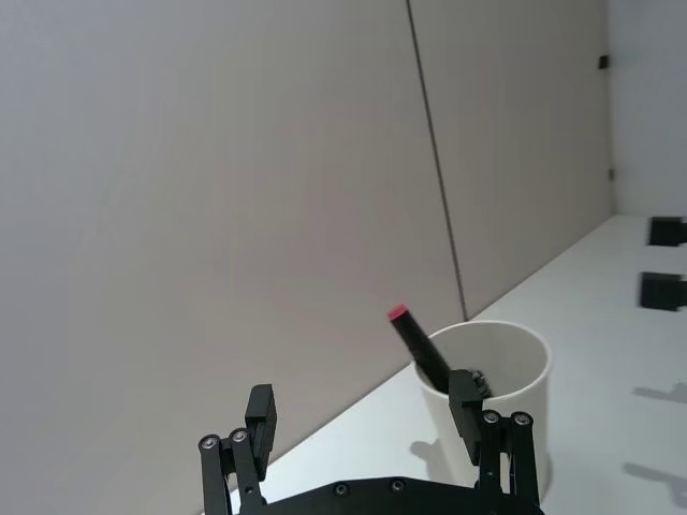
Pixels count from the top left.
point (527, 116)-point (404, 77) closer to camera - point (404, 77)
sensor-to-point (554, 407) distance - 0.361 m
distance camera to point (433, 305) - 0.489 m
shallower of point (450, 190) and point (148, 396) - point (148, 396)
sensor-to-point (219, 251) distance - 0.338 m
point (219, 251) ↔ point (450, 190) distance - 0.275 m
